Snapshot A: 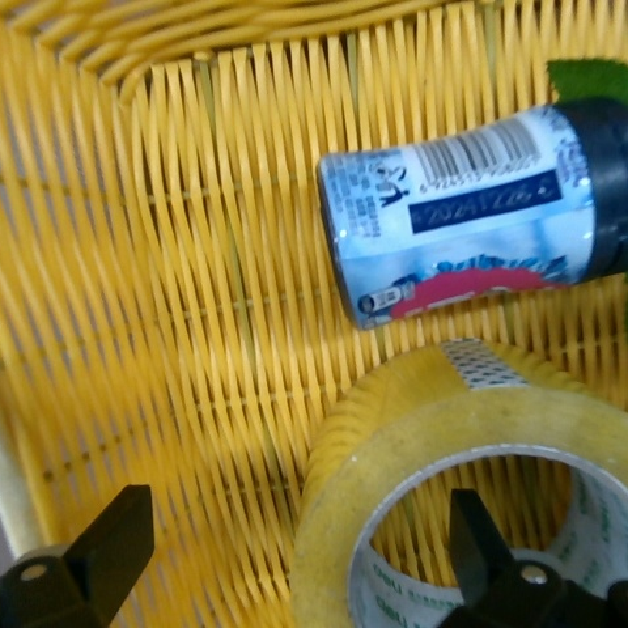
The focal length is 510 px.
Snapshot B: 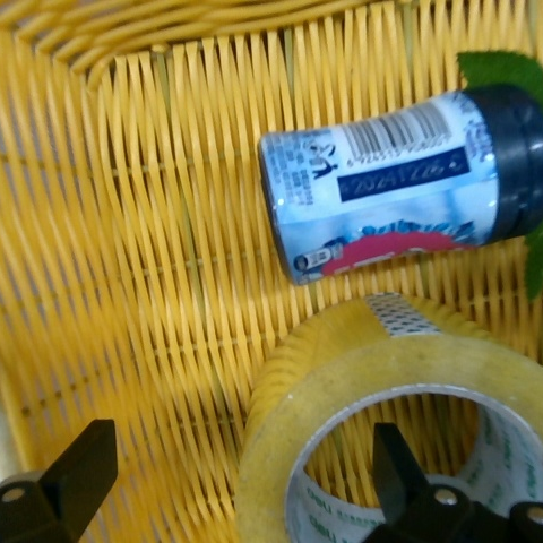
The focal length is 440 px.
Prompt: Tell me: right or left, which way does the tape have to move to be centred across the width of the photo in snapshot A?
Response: Left

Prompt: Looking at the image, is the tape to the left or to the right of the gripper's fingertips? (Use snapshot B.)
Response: Right

